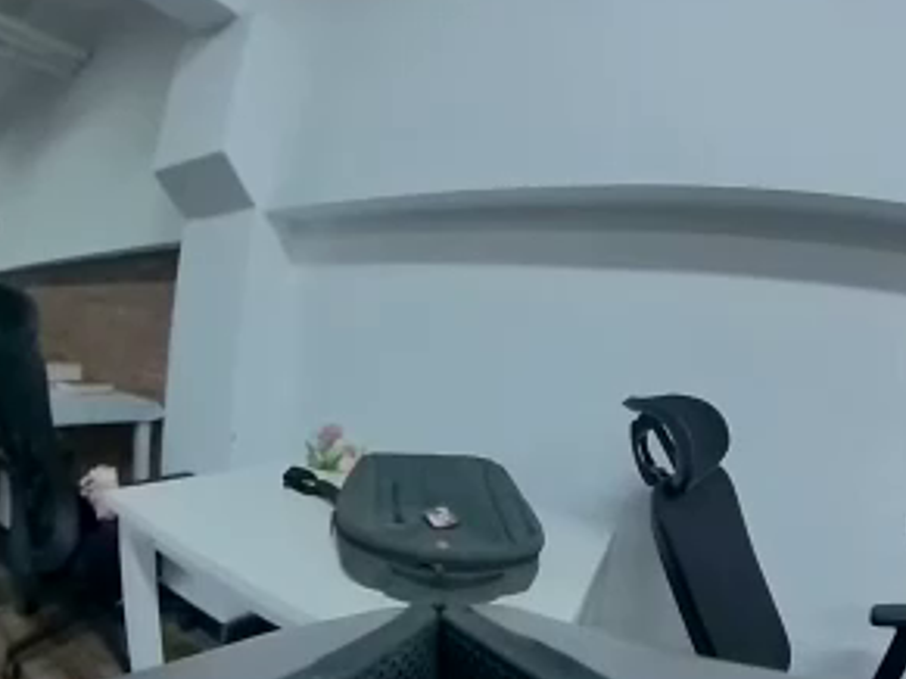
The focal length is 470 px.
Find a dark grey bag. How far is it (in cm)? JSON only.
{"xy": [424, 527], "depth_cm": 71.9}
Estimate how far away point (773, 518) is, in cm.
89.9
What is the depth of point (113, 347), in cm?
205.5
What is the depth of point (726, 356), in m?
0.966
